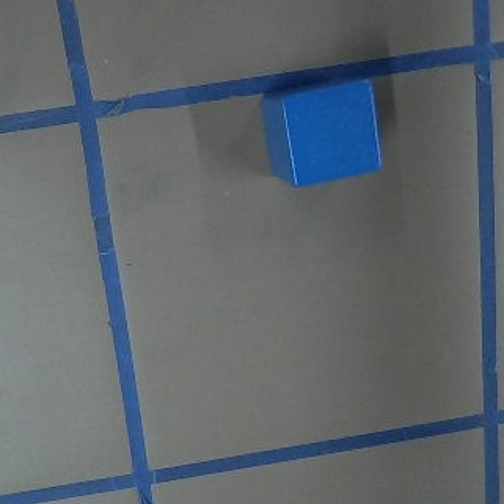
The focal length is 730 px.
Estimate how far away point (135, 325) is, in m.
0.451
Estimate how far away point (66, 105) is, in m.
0.417
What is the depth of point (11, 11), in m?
0.402
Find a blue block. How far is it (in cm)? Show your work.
Position in the image: (321, 126)
Opposite edges: (268, 140), (375, 127)
Apparent size = √((375 − 268)² + (140 − 127)²) = 108 px
Physical size ≈ 5.9 cm
Depth = focal length × physical size / apparent size = 730 × 5.9 / 108 = 39.9 cm
